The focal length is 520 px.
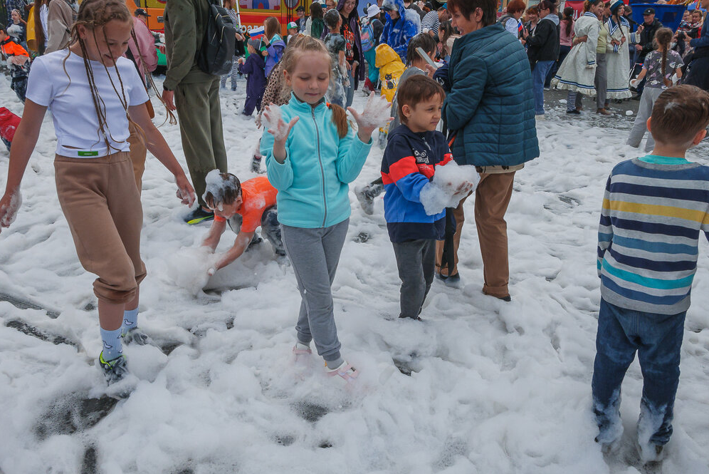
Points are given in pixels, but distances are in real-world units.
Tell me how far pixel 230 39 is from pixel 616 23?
317 inches

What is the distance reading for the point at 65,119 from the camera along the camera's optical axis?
2.47m

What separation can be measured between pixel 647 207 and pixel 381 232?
3.11 m

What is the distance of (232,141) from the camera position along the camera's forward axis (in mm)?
8013

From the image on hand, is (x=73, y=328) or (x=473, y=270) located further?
(x=473, y=270)

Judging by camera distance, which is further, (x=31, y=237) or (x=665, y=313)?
(x=31, y=237)

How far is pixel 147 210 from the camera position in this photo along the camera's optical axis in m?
5.30

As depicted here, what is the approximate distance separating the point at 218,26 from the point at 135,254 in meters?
2.55

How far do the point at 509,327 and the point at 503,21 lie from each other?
319 inches

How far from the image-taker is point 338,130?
262cm

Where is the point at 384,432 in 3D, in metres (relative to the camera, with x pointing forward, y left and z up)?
(2.59, -0.15, -0.98)

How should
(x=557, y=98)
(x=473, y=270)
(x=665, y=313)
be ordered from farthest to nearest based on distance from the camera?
(x=557, y=98) → (x=473, y=270) → (x=665, y=313)

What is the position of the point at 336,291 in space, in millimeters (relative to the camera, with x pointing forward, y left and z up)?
(3990, 141, -417)

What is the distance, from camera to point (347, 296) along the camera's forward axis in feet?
12.8

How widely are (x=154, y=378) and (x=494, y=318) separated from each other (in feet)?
7.39

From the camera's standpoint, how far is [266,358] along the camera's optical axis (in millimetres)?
3095

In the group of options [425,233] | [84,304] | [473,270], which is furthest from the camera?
[473,270]

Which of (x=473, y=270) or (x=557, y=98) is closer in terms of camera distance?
(x=473, y=270)

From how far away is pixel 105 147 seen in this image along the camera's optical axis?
8.47 ft

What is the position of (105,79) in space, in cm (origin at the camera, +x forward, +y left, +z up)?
(258, 124, 79)

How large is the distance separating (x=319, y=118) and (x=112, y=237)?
46.7 inches

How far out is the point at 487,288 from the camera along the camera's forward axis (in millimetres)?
3880

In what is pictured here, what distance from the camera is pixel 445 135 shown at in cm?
392
